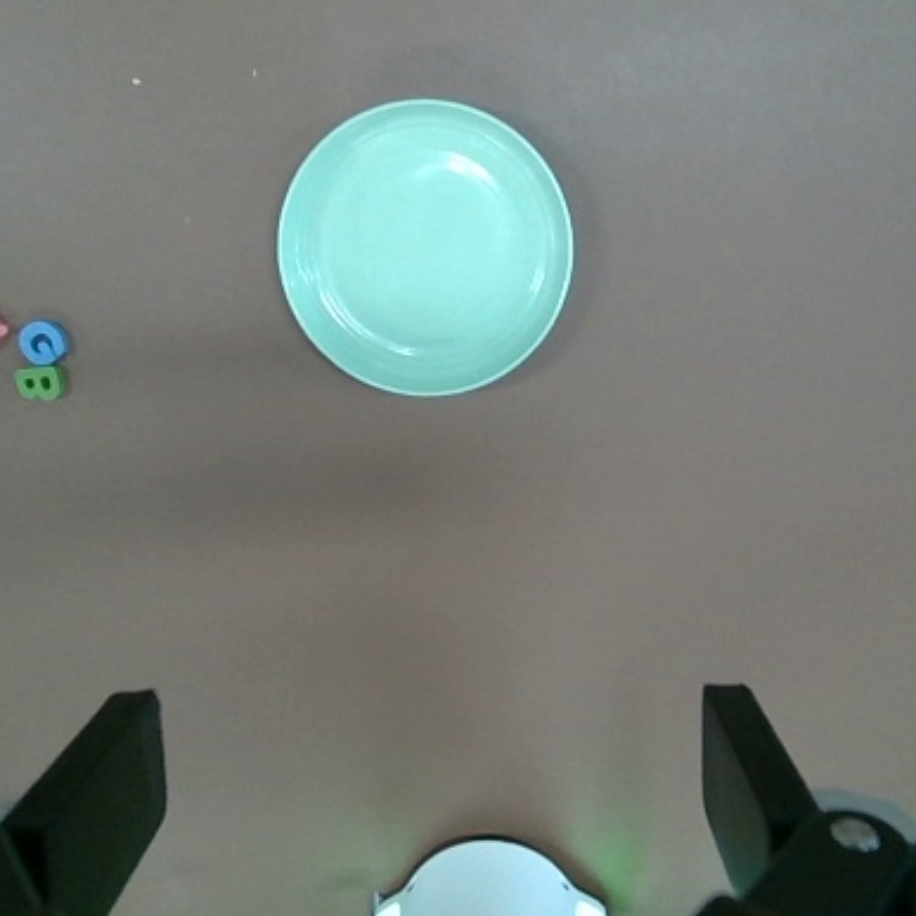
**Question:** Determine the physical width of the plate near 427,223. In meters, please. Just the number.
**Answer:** 0.197

